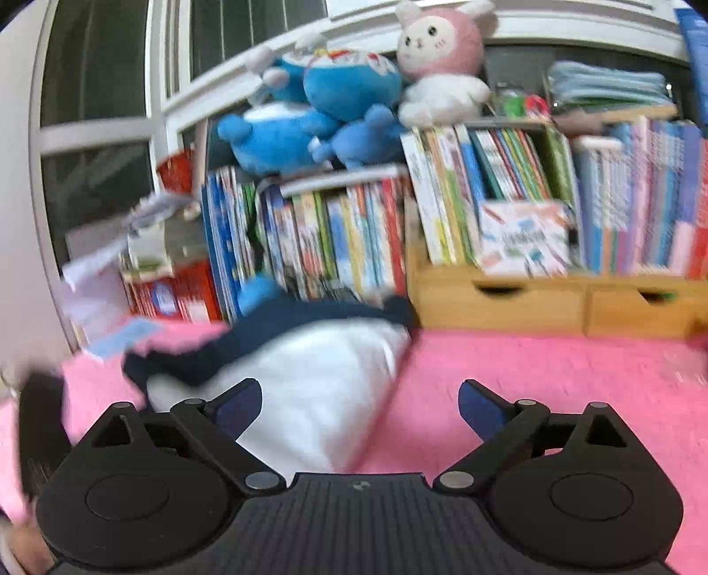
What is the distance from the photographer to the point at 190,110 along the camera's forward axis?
2.267ft

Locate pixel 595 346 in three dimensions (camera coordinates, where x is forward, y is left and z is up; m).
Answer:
(0.336, -0.294, -0.055)

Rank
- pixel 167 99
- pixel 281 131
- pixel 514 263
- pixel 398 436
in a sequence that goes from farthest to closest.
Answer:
pixel 167 99, pixel 281 131, pixel 514 263, pixel 398 436

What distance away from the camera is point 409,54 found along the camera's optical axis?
0.406 meters

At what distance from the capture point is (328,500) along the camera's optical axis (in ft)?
0.166

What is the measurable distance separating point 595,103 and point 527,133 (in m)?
0.122

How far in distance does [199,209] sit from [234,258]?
0.116 m

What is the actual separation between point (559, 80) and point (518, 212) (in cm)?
24.1

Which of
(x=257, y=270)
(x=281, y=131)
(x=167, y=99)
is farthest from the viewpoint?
(x=167, y=99)

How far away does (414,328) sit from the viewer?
1.487ft

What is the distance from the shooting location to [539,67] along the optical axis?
40.3 cm

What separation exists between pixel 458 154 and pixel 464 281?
18.1 cm

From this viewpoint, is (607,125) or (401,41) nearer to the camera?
(607,125)

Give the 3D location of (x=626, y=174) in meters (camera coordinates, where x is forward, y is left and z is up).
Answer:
(0.291, -0.333, 0.161)

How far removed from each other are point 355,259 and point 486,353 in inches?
9.67

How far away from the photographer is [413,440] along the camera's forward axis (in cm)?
27.0

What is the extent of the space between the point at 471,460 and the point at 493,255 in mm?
366

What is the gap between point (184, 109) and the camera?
69.4 cm

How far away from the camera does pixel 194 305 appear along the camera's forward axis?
23.30 inches

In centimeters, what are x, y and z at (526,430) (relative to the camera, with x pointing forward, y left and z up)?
(7.2, -4.2, -3.3)

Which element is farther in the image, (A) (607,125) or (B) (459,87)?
(B) (459,87)

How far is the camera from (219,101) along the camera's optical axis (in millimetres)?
649

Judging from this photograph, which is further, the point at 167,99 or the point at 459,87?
the point at 167,99
